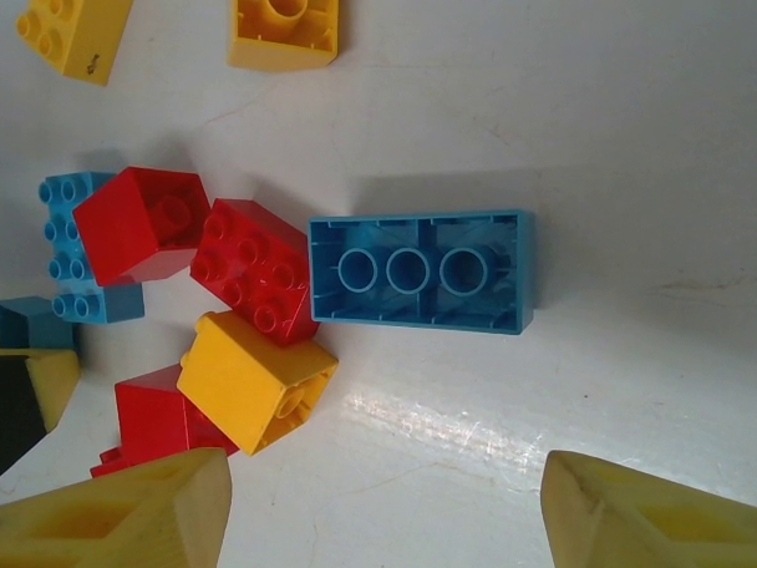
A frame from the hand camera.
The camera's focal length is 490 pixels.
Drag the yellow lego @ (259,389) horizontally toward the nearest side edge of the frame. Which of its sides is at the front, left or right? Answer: left
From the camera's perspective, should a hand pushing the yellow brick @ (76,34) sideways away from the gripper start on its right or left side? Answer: right
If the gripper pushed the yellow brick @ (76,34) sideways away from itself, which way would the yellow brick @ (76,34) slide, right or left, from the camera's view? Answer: left
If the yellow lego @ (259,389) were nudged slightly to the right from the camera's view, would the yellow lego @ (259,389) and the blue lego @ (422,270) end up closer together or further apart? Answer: closer together
